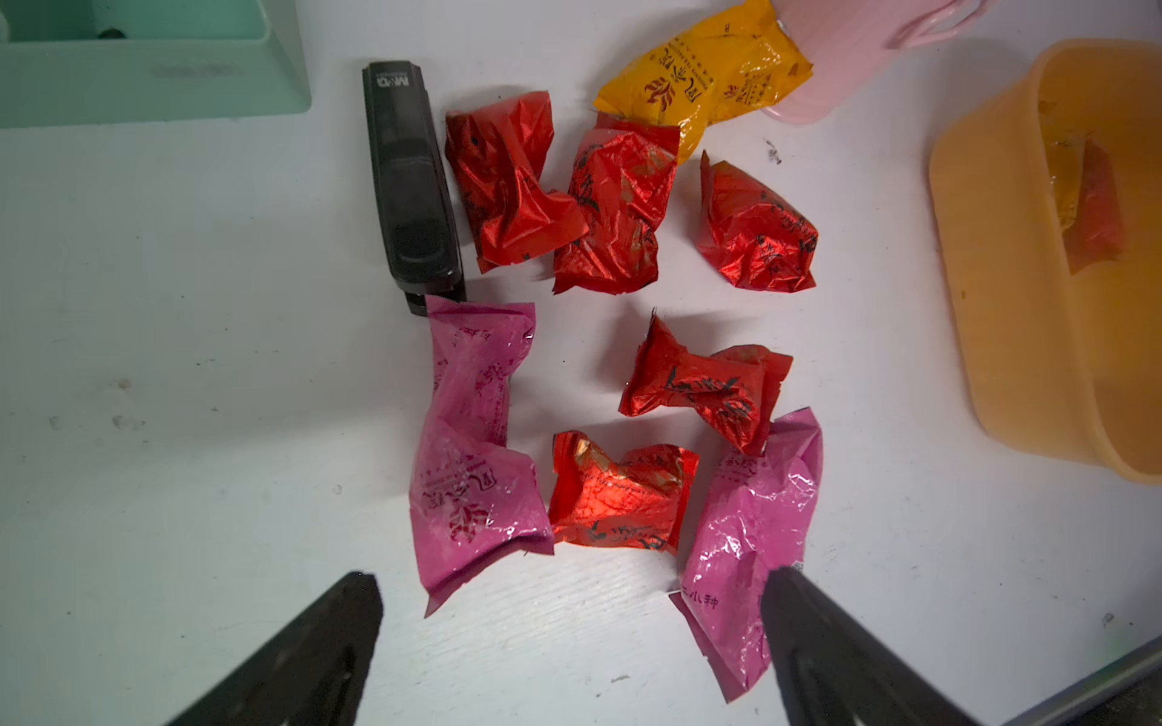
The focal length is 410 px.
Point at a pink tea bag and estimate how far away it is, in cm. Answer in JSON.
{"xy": [478, 505], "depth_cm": 14.9}
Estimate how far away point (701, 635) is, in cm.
19.4
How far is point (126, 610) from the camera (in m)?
0.172
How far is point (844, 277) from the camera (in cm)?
26.9
